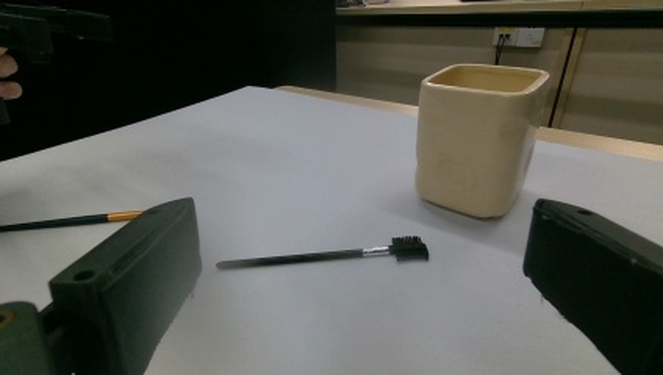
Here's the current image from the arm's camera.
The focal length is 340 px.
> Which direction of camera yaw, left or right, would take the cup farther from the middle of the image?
Left
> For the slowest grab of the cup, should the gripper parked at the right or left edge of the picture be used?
Left
